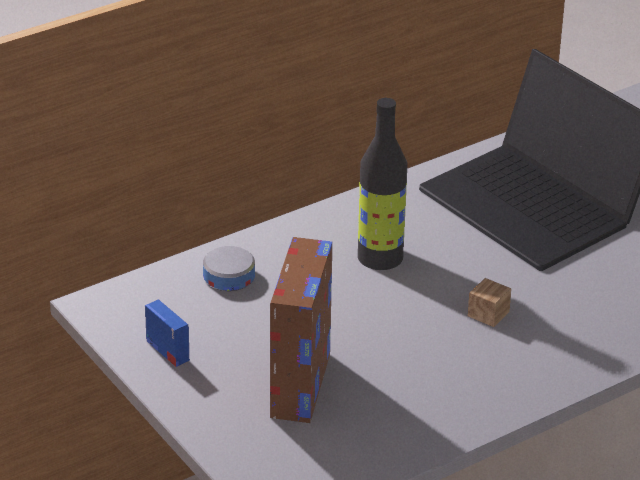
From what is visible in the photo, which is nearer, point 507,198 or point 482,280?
point 482,280

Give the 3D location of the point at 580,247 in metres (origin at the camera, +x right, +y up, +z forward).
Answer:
(0.434, -0.013, 3.377)

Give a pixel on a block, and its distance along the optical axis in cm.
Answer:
(489, 302), 319.5 cm

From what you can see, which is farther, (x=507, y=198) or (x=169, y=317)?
(x=507, y=198)

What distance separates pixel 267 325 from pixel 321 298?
0.824 feet

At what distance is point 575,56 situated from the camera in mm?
5578

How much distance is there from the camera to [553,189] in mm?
3510

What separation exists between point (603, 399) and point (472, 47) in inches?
43.75

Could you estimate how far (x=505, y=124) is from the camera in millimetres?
4187

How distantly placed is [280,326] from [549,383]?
457 millimetres

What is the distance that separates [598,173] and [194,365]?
2.662 ft

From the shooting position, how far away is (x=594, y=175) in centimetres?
347.4

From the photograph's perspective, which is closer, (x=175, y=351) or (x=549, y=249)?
(x=175, y=351)

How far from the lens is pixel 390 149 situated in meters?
3.218

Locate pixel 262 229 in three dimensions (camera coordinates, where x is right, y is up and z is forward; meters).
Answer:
(-0.097, 0.018, 3.424)

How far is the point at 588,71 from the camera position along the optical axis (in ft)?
18.092

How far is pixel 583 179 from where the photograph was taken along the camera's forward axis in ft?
11.460

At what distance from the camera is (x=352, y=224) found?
3.439 meters

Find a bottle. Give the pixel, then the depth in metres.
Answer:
(382, 195), 3.247 metres
